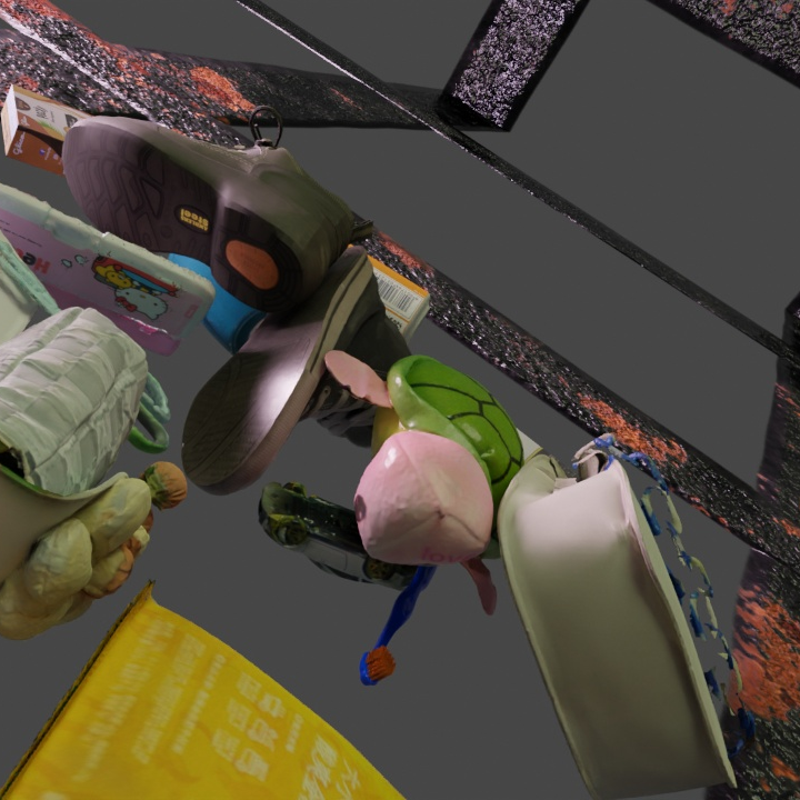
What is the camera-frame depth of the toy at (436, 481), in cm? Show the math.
Edge pixels: (330, 352), (493, 612)
Actual size parallel to the image plane ≈ 19.0 cm
Size in the image = sqrt((493 - 330)^2 + (612 - 352)^2) = 307 px
Focal length ≈ 1020 px
Distance = focal length * actual size / size in the image = 1020 * 19.0 / 307 = 63.1 cm
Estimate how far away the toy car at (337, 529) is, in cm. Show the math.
Edge pixels: (259, 499), (413, 575)
Actual size parallel to the image plane ≈ 10.4 cm
Size in the image = sqrt((413 - 259)^2 + (575 - 499)^2) = 172 px
Distance = focal length * actual size / size in the image = 1020 * 10.4 / 172 = 61.7 cm
